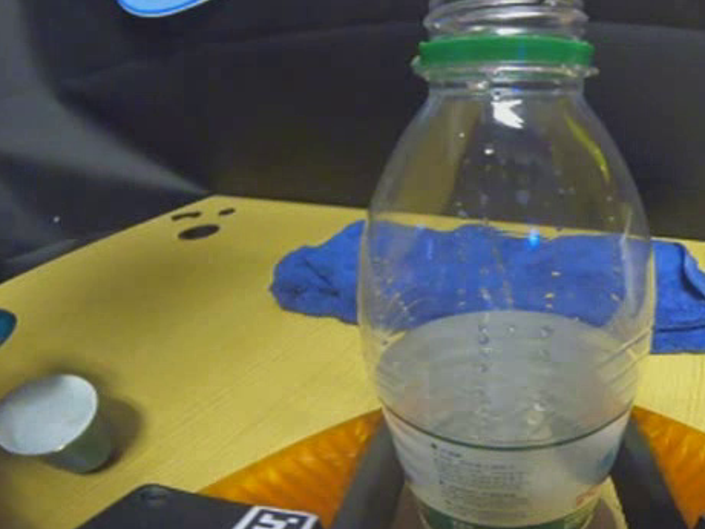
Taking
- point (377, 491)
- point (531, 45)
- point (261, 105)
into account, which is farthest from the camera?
point (261, 105)

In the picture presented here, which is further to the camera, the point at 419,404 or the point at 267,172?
the point at 267,172

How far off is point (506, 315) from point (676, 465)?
6.3 centimetres

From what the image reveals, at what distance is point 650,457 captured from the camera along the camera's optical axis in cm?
9.7

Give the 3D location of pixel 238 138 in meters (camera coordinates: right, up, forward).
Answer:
(-0.158, 0.185, 0.641)

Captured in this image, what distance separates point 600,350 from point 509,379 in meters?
0.019

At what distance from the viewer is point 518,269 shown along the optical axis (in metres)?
0.083

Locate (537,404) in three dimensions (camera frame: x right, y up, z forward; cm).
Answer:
(3.5, -3.1, 8.9)

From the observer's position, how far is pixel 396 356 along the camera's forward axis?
0.100 meters

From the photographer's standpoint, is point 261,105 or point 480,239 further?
point 261,105

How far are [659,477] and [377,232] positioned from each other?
0.088 m

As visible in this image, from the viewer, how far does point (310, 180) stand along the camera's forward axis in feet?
2.130

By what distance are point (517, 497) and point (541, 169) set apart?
3.29 inches

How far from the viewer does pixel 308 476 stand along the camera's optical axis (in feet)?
0.363

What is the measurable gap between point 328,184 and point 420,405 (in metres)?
0.566

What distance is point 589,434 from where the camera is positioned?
0.093 m

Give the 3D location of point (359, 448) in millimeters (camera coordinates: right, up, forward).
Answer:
(0, -55, 127)

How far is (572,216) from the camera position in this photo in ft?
0.269

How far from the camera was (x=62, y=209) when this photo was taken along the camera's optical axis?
0.670 m

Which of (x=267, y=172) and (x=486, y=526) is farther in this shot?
(x=267, y=172)

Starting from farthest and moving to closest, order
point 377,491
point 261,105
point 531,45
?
point 261,105 > point 377,491 > point 531,45

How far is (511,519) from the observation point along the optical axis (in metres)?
0.106
